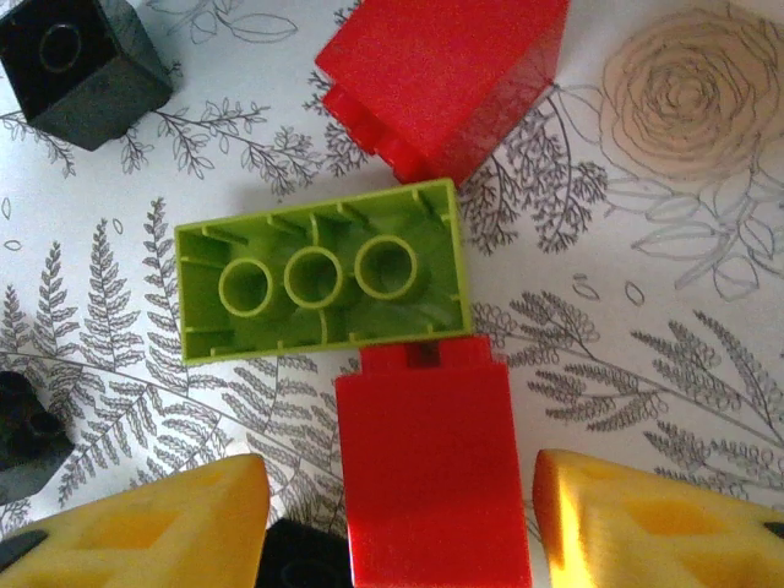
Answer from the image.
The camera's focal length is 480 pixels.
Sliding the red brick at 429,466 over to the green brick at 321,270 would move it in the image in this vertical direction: up.
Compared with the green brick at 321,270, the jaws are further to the right in the image.
